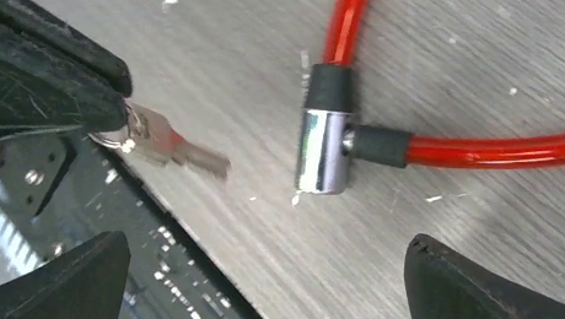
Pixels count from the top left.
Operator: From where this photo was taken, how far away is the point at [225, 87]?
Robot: Roughly 298 mm.
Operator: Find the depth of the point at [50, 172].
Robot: Roughly 360 mm.
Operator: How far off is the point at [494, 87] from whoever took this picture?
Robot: Roughly 231 mm.
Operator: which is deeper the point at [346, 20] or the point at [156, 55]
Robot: The point at [156, 55].
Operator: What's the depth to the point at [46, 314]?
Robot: Roughly 94 mm.
